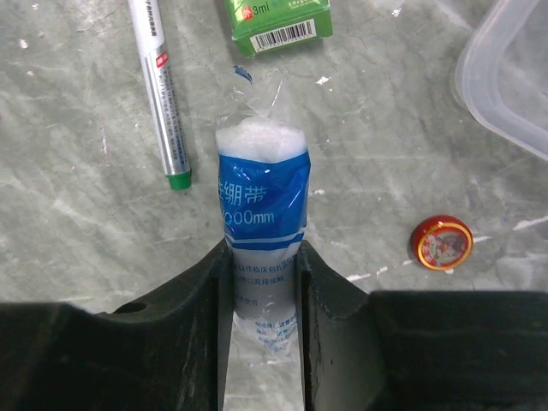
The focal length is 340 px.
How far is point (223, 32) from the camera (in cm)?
13.0
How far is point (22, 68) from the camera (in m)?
0.136
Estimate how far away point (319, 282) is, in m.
0.091
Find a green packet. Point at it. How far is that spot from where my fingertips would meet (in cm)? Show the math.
Where the fingertips would meet: pixel (273, 241), depth ≈ 14.9 cm
Green packet: pixel (265, 25), depth ≈ 11.0 cm
Ahead = object depth - fingertip depth = 11.0 - 14.9 = -3.9 cm
Right of the fingertips ≈ -0.2 cm
Down from the fingertips ≈ -7.5 cm
Straight-line distance = sqrt(ahead^2 + right^2 + down^2) = sqrt((-3.9)^2 + (-0.2)^2 + (-7.5)^2) = 8.5 cm
